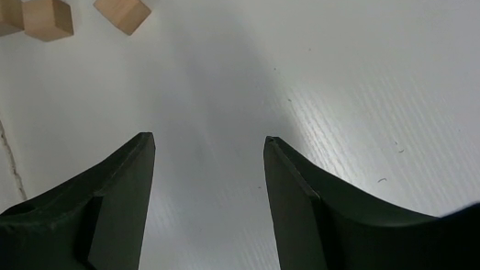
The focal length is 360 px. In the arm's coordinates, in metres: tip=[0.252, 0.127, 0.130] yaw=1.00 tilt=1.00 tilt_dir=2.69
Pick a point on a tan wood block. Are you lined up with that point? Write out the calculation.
Tan wood block: pixel (120, 7)
Going straight down, the gripper lands at: (239, 145)
Gap right in the picture ≈ -0.092 m
Gap up in the picture ≈ 0.112 m
Picture right, in the arm's axes = (cos(yaw), sin(yaw)) = (cos(1.00), sin(1.00)) = (0.540, 0.841)
Picture up, in the arm's axes = (-sin(yaw), cos(yaw)) = (-0.841, 0.540)
Move = gap right × picture right + gap up × picture up = -0.092 × (0.540, 0.841) + 0.112 × (-0.841, 0.540) = (-0.144, -0.017) m
New position = tip + move = (0.252, 0.127) + (-0.144, -0.017) = (0.108, 0.110) m
Distance to move = √((-0.144)² + (-0.017)²) = 0.145 m
Lined up (within 0.02 m)? 0.145 ≥ 0.02, so no
